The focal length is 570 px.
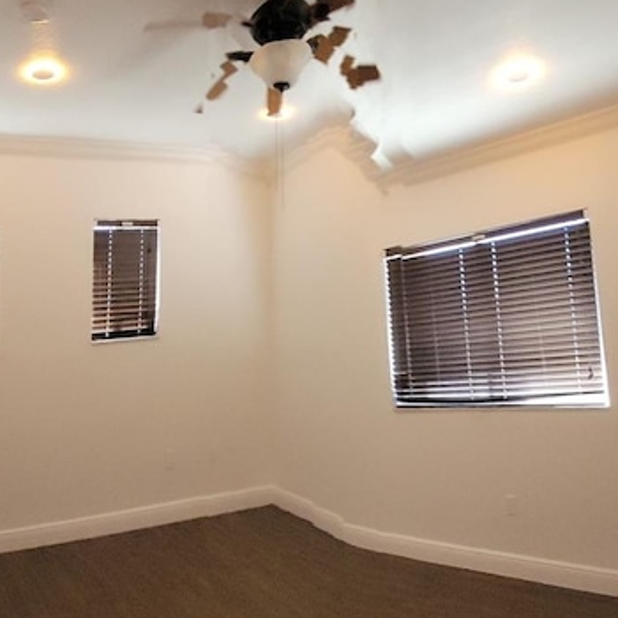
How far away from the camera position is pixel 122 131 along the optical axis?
14.1 feet

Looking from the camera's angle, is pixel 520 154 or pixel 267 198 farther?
pixel 267 198

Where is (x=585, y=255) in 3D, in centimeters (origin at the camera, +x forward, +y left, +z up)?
(347, -168, 34)

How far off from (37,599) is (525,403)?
312 centimetres

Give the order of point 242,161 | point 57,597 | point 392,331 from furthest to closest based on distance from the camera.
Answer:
point 242,161 > point 392,331 > point 57,597

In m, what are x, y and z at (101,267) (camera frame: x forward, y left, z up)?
(4.62, 1.70, 0.35)

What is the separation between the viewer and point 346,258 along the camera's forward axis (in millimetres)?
4437

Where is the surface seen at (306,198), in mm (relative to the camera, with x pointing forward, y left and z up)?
(4840, 25, 955)

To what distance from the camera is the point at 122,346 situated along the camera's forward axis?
461 centimetres

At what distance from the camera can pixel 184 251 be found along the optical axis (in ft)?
16.2

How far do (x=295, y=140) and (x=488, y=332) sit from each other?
7.24ft

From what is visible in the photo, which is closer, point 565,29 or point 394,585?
point 565,29

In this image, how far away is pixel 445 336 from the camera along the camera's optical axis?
4.00 metres

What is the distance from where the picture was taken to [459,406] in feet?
12.7

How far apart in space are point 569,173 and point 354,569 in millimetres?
2827

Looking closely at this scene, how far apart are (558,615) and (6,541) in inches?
143

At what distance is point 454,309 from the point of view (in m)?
3.98

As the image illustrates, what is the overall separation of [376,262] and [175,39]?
6.90 feet

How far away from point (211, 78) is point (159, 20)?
702mm

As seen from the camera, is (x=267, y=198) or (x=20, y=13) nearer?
(x=20, y=13)

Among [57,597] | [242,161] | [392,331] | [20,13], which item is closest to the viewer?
[20,13]

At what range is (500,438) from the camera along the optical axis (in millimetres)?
3697

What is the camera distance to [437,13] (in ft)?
8.45
